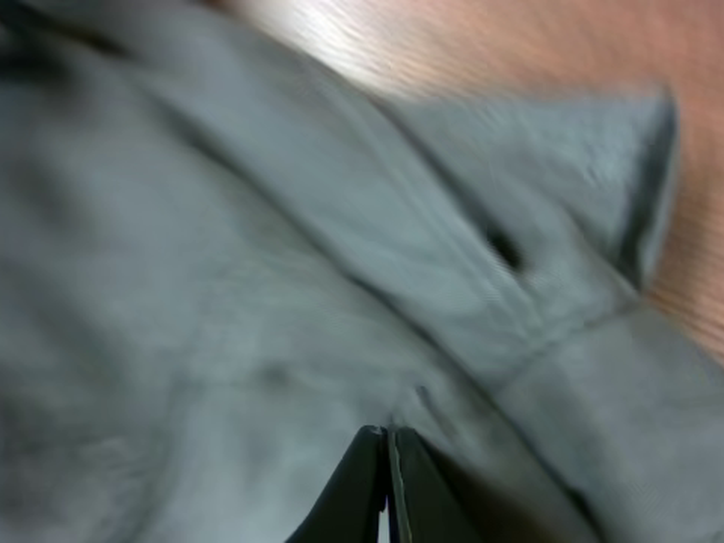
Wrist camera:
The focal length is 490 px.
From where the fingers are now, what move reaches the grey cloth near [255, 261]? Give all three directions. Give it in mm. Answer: It's 42 mm to the left, 9 mm up and 70 mm forward.
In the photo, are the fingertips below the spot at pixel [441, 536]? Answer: No.
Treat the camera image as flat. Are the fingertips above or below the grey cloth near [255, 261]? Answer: In the camera image, the fingertips are below the grey cloth near [255, 261].
